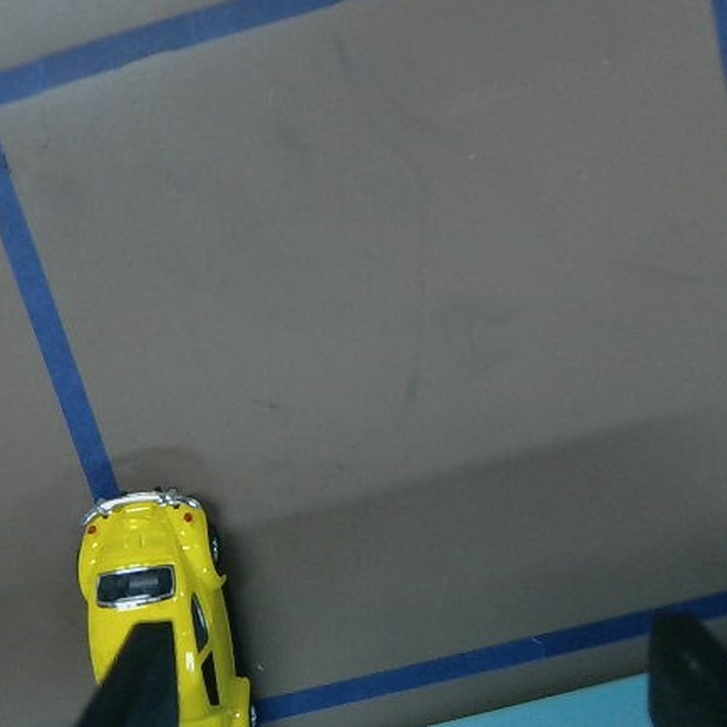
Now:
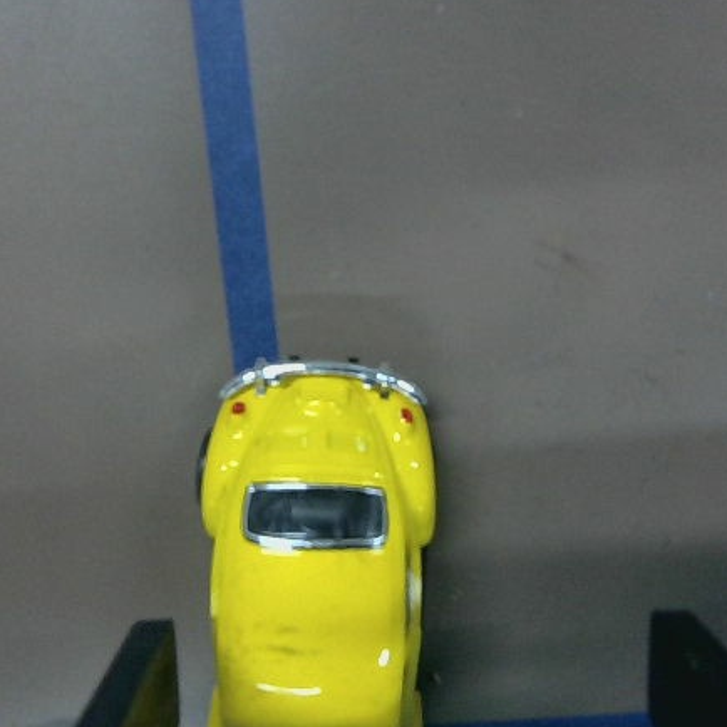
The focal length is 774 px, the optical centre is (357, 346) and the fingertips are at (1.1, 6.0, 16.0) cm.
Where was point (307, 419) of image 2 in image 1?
[129, 530]
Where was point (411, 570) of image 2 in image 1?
[199, 606]
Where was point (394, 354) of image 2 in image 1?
[184, 479]
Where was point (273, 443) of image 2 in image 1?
[110, 547]
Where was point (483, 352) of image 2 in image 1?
[237, 468]
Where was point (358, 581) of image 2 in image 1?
[164, 620]
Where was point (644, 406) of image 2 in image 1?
[340, 482]
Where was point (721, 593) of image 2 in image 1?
[420, 584]
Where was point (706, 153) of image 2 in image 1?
[335, 336]
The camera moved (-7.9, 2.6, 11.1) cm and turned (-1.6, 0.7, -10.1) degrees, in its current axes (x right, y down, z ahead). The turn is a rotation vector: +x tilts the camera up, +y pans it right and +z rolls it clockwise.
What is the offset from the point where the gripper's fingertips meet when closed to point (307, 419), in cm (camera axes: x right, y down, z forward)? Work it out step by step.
Match in image 1: (129, 530)
Lens distortion: small
Without the rotation = (129, 530) rotated by (1.6, -0.7, 10.1) degrees = (93, 465)
Shift in x = 93 - 307 = -214 px
Pixels from centre = 93 - 357 = -264 px
Depth = (focal length * move right - pixels from centre * move ahead) / shift = (774 * (-7.9) - (-264) * 11.1) / (-214) = (-6114.6 - (-2930.4)) / (-214) = -3184.2 / (-214) = 14.9 cm
Right of the camera = (x - centre x) * depth / focal length = (307 - 357) * 14.9 / 774 = -1.0 cm
Down from the camera = (y - centre y) * depth / focal length = (419 - 346) * 14.9 / 774 = 1.4 cm
From the fingertips = (right, down, depth) - fingertips = (-1.0, 1.4, 14.9) - (1.1, 6.0, 16.0) = (-2.1, -4.6, -1.1) cm
Between the fingers? no
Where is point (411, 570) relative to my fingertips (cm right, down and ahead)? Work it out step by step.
Match in image 1: (199, 606)
Lens distortion: small
Without the rotation = (199, 606) rotated by (1.6, -0.7, 10.1) degrees = (149, 551)
Shift in x = 149 - 411 = -262 px
Pixels from centre = 149 - 357 = -208 px
Depth = (focal length * move right - pixels from centre * move ahead) / shift = (774 * (-7.9) - (-208) * 11.1) / (-262) = (-6114.6 - (-2308.8)) / (-262) = -3805.8 / (-262) = 14.5 cm
Right of the camera = (x - centre x) * depth / focal length = (411 - 357) * 14.5 / 774 = 1.0 cm
Down from the camera = (y - centre y) * depth / focal length = (570 - 346) * 14.5 / 774 = 4.2 cm
From the fingertips = (right, down, depth) - fingertips = (1.0, 4.2, 14.5) - (1.1, 6.0, 16.0) = (-0.1, -1.8, -1.5) cm
Between the fingers? no
